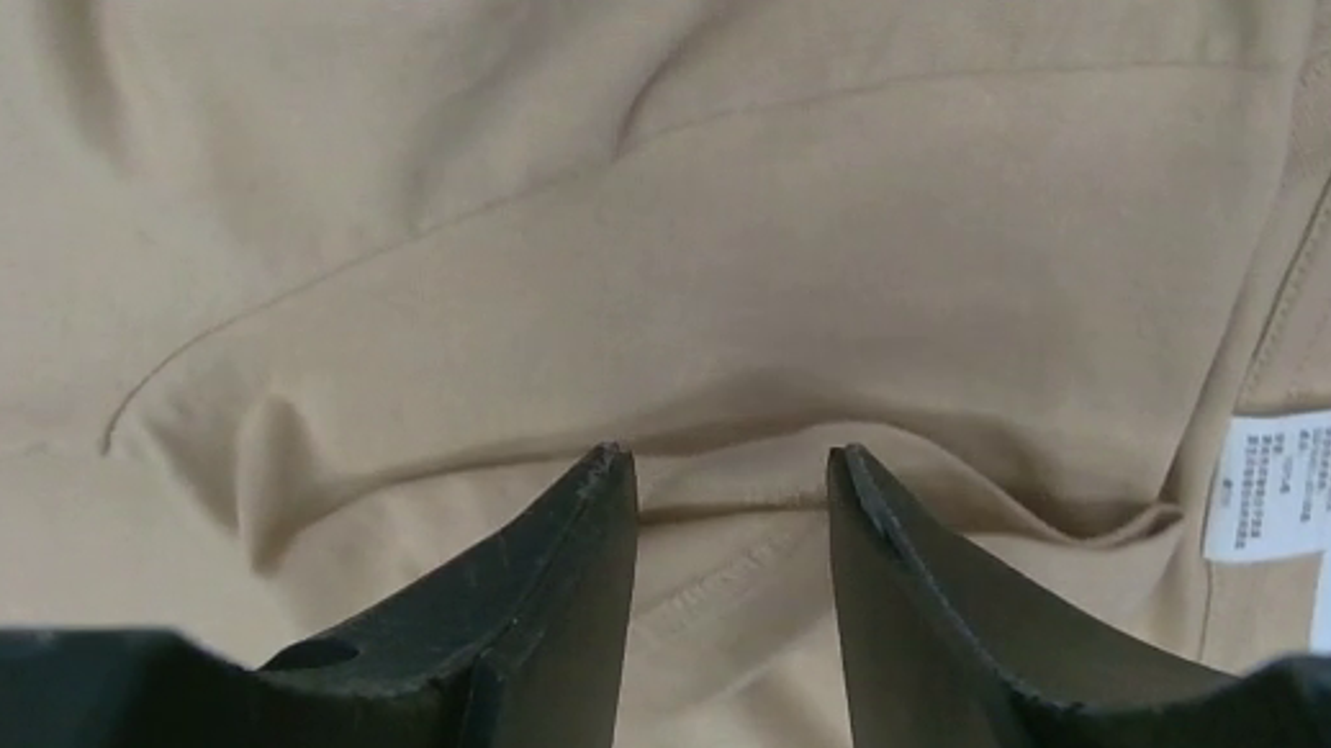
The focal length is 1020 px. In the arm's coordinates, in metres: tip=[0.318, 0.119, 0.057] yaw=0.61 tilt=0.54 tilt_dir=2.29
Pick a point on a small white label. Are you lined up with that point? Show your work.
Small white label: pixel (1296, 474)
Spot straight below the gripper: (745, 367)
Error right in the image ≈ 0.106 m
Error up in the image ≈ -0.021 m
Image right, in the arm's axes = (cos(yaw), sin(yaw)) = (cos(0.61), sin(0.61)) = (0.820, 0.573)
Image up, in the arm's axes = (-sin(yaw), cos(yaw)) = (-0.573, 0.820)
Move = error right · image right + error up · image up = 0.106 · (0.820, 0.573) + (-0.021) · (-0.573, 0.820) = (0.099, 0.044) m
New position = tip + move = (0.318, 0.119) + (0.099, 0.044) = (0.417, 0.163) m
Distance to move = √(0.099² + 0.044²) = 0.108 m
Lined up (within 0.02 m)? 0.108 ≥ 0.02, so no
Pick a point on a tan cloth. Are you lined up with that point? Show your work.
Tan cloth: pixel (1005, 119)
Spot straight below the gripper: (745, 367)
Error right in the image ≈ 0.044 m
Error up in the image ≈ 0.046 m
Image right, in the arm's axes = (cos(yaw), sin(yaw)) = (cos(0.61), sin(0.61)) = (0.820, 0.573)
Image up, in the arm's axes = (-sin(yaw), cos(yaw)) = (-0.573, 0.820)
Move = error right · image right + error up · image up = 0.044 · (0.820, 0.573) + 0.046 · (-0.573, 0.820) = (0.010, 0.063) m
New position = tip + move = (0.318, 0.119) + (0.010, 0.063) = (0.328, 0.182) m
Distance to move = √(0.010² + 0.063²) = 0.064 m
Lined up (within 0.02 m)? 0.064 ≥ 0.02, so no
